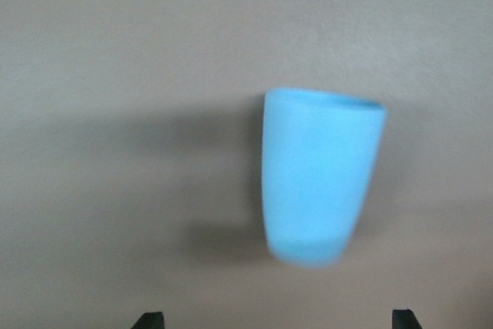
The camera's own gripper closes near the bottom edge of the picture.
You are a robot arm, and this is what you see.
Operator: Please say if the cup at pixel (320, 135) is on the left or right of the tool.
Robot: right
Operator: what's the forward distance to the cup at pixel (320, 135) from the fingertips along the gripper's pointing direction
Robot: 7.6 centimetres
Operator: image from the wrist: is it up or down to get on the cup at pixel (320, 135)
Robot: up
